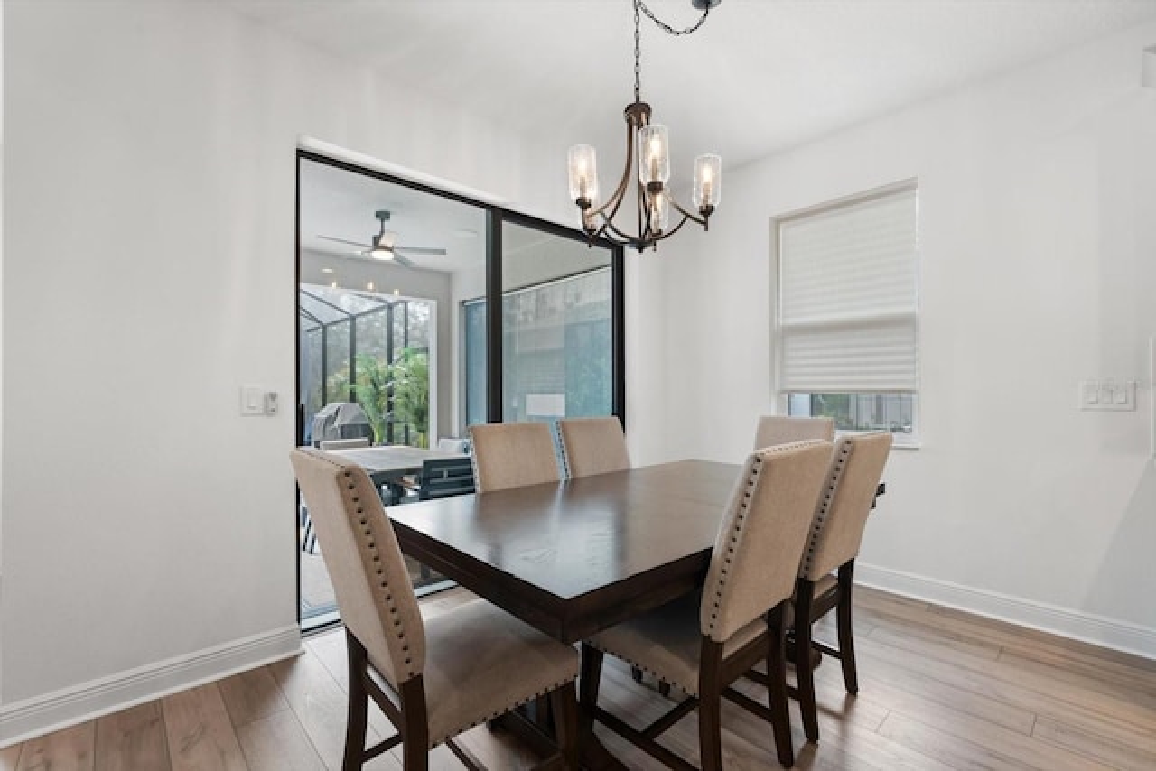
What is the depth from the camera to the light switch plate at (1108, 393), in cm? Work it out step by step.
Edges: (1079, 395), (1136, 395)
True span across the view ≈ 25.3 cm
Apparent span = 1136 - 1079 = 57 px
Focal length ≈ 520 px
Distance from the camera = focal length · true span / apparent span = 520 · 25.3 / 57 = 230.8 cm
